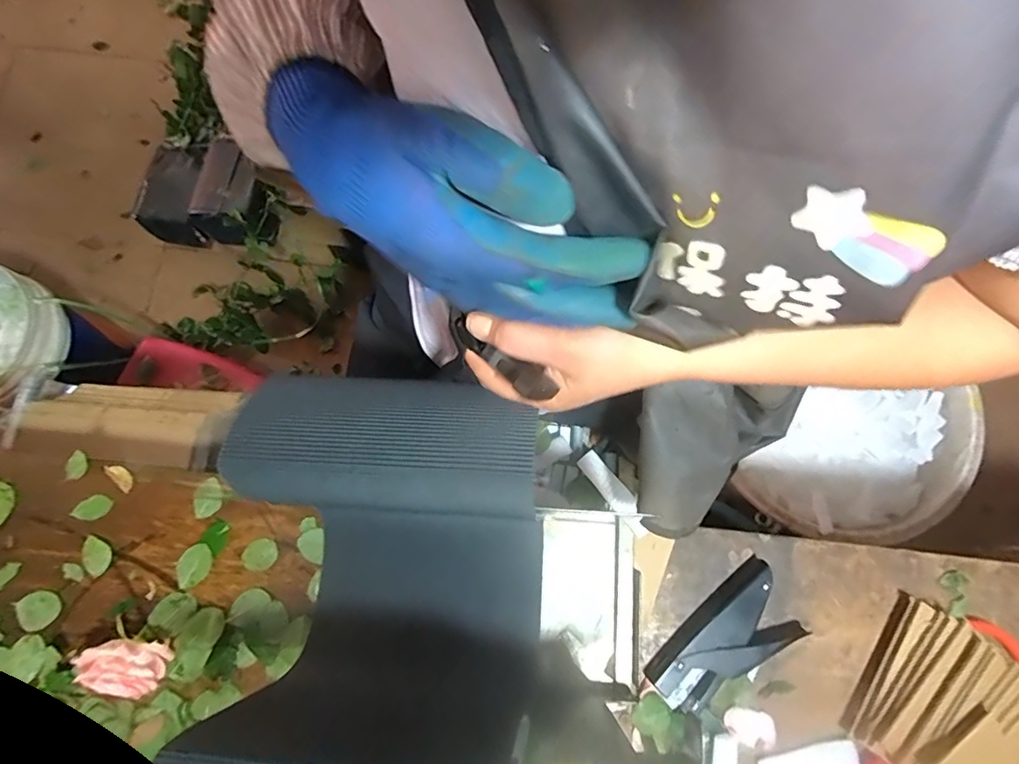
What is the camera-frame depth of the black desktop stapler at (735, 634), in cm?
47.7
